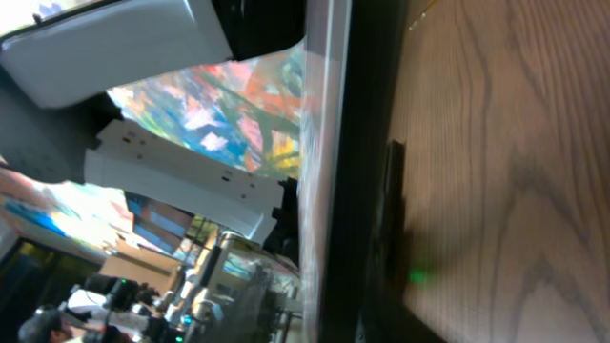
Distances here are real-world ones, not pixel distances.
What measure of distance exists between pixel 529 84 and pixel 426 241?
0.20 metres

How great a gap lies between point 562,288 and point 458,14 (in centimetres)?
48.3

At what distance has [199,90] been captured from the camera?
108.4 centimetres

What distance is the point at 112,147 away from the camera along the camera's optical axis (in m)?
0.29

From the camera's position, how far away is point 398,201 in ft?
1.47

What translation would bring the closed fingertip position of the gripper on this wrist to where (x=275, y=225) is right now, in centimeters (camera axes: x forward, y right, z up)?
(23.4, -2.8, -2.4)

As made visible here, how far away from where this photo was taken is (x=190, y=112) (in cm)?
119.3

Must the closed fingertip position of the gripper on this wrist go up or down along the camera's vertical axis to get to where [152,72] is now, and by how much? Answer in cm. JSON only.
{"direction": "up", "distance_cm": 10.8}

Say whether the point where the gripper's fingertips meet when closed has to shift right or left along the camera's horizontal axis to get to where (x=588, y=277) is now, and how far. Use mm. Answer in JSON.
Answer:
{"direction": "right", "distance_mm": 198}

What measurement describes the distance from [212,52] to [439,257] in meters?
0.30

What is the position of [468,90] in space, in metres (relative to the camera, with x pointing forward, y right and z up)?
(0.419, 0.226, 0.109)

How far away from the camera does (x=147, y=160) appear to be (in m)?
0.30

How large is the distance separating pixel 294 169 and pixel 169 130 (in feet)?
1.82

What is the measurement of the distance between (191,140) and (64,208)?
2.15 m

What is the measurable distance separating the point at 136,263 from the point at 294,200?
142.61 inches

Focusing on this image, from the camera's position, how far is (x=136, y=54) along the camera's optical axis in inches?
8.75

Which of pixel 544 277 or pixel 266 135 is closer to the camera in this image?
pixel 544 277

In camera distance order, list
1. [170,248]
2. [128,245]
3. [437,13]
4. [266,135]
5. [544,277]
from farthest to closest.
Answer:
[128,245] → [170,248] → [266,135] → [437,13] → [544,277]

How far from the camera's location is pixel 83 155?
283mm

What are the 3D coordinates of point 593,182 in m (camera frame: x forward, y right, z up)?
(0.235, 0.223, -0.010)

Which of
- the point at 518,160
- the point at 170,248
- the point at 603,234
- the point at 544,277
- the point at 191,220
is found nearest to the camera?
the point at 603,234

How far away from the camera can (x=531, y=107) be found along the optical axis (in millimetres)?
315

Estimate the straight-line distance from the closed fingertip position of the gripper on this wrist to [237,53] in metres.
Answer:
0.17

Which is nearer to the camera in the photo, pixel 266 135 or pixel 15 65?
pixel 15 65

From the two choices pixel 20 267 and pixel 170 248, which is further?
pixel 20 267

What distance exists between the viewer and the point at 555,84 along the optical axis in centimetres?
30.2

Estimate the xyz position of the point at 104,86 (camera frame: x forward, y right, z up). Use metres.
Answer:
(0.241, -0.155, 0.066)
